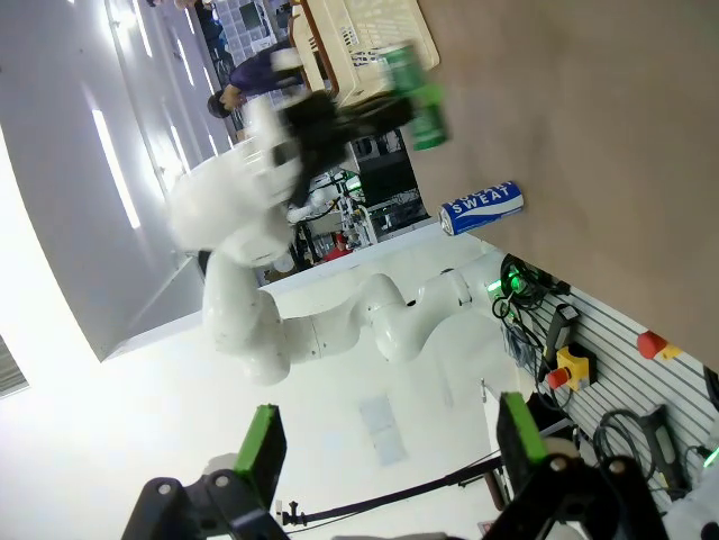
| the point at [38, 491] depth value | 2.07 metres. |
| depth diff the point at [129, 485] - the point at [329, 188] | -0.84 metres. |
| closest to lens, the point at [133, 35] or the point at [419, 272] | The point at [419, 272]. |
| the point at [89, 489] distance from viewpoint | 2.13 metres. |
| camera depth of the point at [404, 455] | 2.43 metres. |
